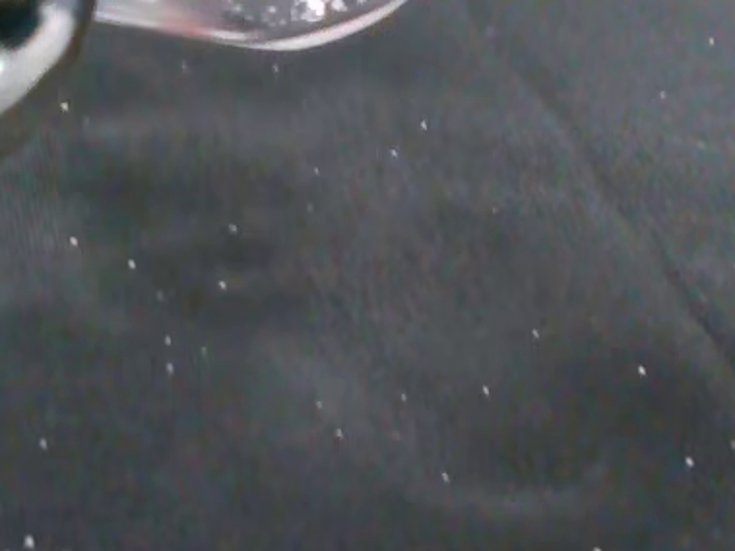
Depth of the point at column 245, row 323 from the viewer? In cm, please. 13.3 centimeters.
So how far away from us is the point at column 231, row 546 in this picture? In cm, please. 11.1 centimeters.
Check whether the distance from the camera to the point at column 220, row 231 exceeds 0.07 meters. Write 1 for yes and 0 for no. 1
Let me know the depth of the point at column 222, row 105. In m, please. 0.163 meters.
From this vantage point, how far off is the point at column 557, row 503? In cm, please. 12.7 centimeters.
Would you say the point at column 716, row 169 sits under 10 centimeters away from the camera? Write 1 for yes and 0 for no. 0
